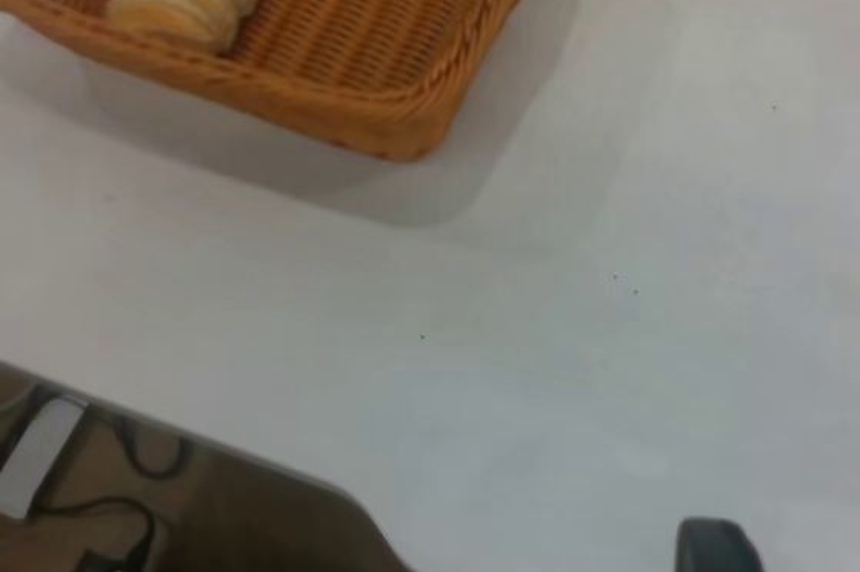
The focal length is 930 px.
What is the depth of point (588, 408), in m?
0.44
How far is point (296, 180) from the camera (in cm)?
49.8
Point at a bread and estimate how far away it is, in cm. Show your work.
Location: (179, 5)
Opposite edges: (105, 15), (248, 15)
Span in pixels = 248 − 105 = 143 px
Real span ≈ 7.3 cm
Depth = focal length × real span / span in pixels = 930 × 7.3 / 143 = 47.5 cm
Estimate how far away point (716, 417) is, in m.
0.44
